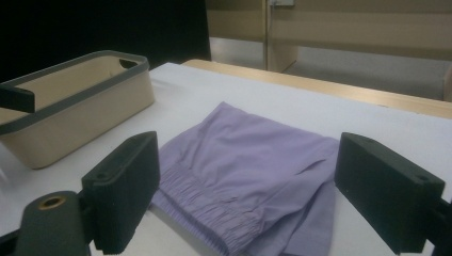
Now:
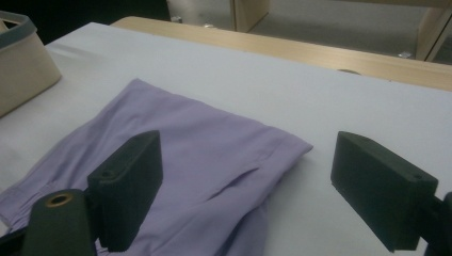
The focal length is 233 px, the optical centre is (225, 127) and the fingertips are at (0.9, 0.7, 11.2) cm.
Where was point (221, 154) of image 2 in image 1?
[293, 153]
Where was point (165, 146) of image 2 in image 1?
[253, 145]
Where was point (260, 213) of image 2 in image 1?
[329, 186]
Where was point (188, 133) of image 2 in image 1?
[267, 139]
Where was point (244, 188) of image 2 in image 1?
[318, 170]
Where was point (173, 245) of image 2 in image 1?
[276, 199]
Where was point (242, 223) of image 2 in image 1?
[320, 189]
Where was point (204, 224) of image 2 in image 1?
[296, 187]
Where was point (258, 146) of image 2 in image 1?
[322, 147]
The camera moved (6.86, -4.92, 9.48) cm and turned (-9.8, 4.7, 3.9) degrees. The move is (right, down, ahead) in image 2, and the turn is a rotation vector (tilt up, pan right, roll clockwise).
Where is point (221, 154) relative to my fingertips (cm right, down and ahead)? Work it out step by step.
Same point in image 1: (293, 153)
Lens distortion: small
Corrected for the turn = (293, 153) rotated by (9.8, -4.7, -3.9) degrees = (273, 109)
Parallax in x = 273 - 221 = 52 px
Pixels from centre = 273 - 225 = 48 px
Depth = (focal length * move right - pixels from centre * move ahead) / parallax = (233 * 6.86 - 48 * 9.48) / 52 = (1598.38 - 455.04) / 52 = 1143.34 / 52 = 22.0 cm
Right of the camera = (x - centre x) * depth / focal length = (221 - 225) * 22.0 / 233 = -0.4 cm
Down from the camera = (y - centre y) * depth / focal length = (154 - 127) * 22.0 / 233 = 2.5 cm
Offset = (right, down, depth) - fingertips = (-0.4, 2.5, 22.0) - (0.9, 0.7, 11.2) = (-1.3, 1.8, 10.8) cm
Between the fingers? no
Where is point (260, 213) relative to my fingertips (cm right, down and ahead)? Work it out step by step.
Same point in image 1: (329, 186)
Lens distortion: small
Corrected for the turn = (329, 186) rotated by (9.8, -4.7, -3.9) degrees = (307, 138)
Parallax in y = 138 - 213 = -75 px
Pixels from centre = 138 - 127 = 11 px
Depth = (focal length * move down - pixels from centre * move ahead) / parallax = (233 * (-4.92) - 11 * 9.48) / (-75) = (-1146.36 - 104.28) / (-75) = -1250.64 / (-75) = 16.7 cm
Right of the camera = (x - centre x) * depth / focal length = (260 - 225) * 16.7 / 233 = 2.5 cm
Down from the camera = (y - centre y) * depth / focal length = (213 - 127) * 16.7 / 233 = 6.2 cm
Offset = (right, down, depth) - fingertips = (2.5, 6.2, 16.7) - (0.9, 0.7, 11.2) = (1.6, 5.5, 5.5) cm
Between the fingers? no
